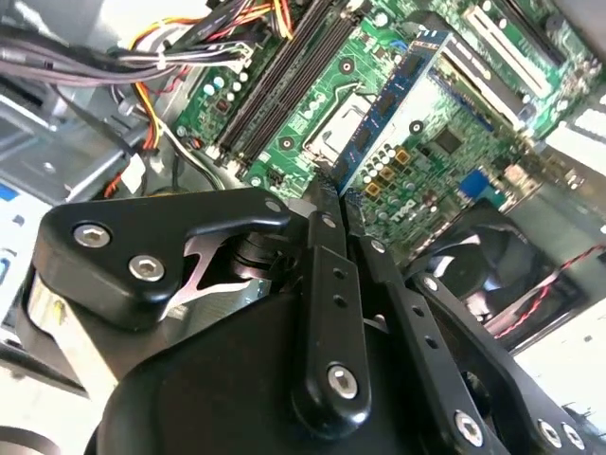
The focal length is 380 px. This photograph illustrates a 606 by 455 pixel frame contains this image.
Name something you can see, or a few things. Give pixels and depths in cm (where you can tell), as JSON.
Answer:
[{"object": "green motherboard", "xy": [431, 174], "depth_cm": 32.3}, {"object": "bundled cables", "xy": [105, 56]}, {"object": "processor socket", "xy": [336, 118], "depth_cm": 29.3}]

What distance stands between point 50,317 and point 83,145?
0.574ft

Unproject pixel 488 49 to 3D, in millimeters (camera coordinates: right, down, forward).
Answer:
(134, -126, 266)

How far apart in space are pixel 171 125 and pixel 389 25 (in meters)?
0.182

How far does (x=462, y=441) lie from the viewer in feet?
0.201

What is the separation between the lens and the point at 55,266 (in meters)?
0.067

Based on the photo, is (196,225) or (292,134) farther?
(292,134)

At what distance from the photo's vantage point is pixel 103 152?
0.722 feet

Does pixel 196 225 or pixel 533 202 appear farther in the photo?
pixel 533 202

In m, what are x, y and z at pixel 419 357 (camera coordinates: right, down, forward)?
(0.024, 0.027, 0.076)

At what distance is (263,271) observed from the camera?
111 millimetres

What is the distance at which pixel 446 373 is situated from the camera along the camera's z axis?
7.5cm

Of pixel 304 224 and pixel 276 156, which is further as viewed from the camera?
pixel 276 156

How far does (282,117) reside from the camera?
0.959 ft

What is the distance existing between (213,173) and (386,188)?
0.492 feet

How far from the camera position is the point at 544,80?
274mm

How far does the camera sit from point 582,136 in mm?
276

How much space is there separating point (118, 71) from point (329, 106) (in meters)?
0.150
